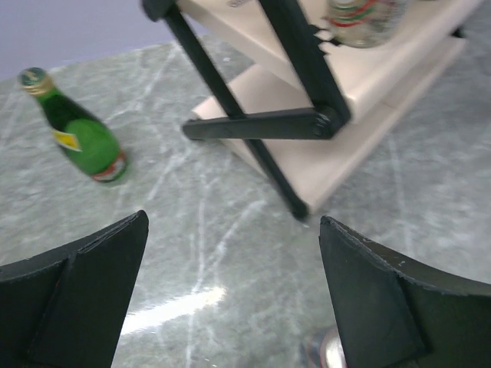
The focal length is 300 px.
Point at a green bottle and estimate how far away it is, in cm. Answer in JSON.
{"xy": [86, 141], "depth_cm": 37.5}
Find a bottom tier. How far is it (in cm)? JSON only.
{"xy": [316, 166], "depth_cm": 43.3}
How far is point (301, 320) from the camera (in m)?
0.365
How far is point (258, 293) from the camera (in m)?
0.381
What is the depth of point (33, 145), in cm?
49.2
